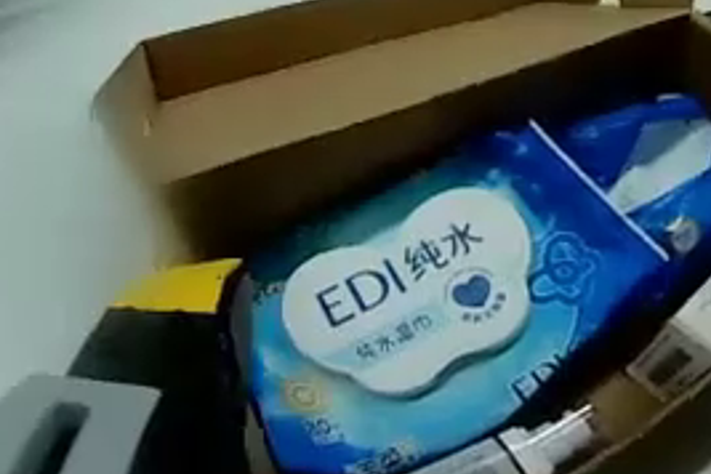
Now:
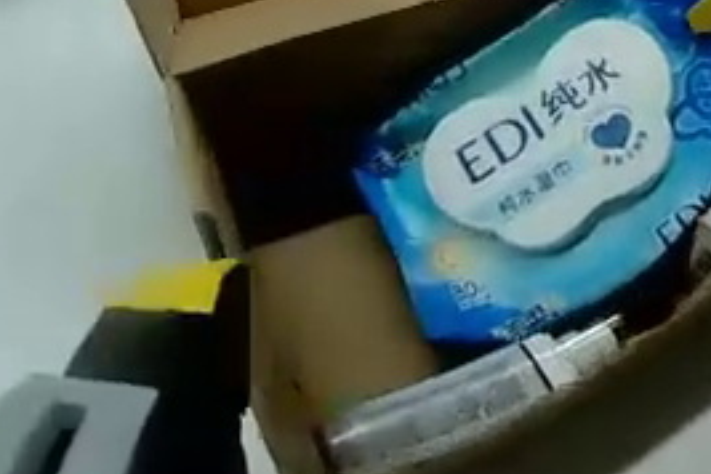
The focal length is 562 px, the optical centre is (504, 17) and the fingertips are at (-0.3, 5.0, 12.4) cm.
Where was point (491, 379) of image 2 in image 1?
[467, 471]
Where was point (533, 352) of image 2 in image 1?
[508, 444]
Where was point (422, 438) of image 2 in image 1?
out of view
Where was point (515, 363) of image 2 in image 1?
[489, 455]
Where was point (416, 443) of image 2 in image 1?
out of view
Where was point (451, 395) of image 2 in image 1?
out of view
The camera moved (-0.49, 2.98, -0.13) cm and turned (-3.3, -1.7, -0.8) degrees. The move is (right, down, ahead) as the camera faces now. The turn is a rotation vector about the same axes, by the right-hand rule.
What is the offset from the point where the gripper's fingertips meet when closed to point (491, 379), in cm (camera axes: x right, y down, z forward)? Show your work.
Match in image 1: (467, 471)
Lens distortion: too large to triangulate
Depth ≈ 16.3 cm
Right of the camera ≈ -0.4 cm
Down from the camera ≈ 12.4 cm
From the fingertips = (right, down, depth) - fingertips = (-0.4, 12.4, 16.3) - (-0.3, 5.0, 12.4) = (-0.1, 7.4, 3.9) cm
Between the fingers? no
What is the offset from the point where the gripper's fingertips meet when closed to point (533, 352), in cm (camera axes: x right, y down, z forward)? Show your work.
Match in image 1: (508, 444)
Lens distortion: too large to triangulate
Depth ≈ 17.4 cm
Right of the camera ≈ 1.1 cm
Down from the camera ≈ 11.9 cm
From the fingertips = (right, down, depth) - fingertips = (1.1, 11.9, 17.4) - (-0.3, 5.0, 12.4) = (1.4, 6.9, 5.0) cm
Between the fingers? no
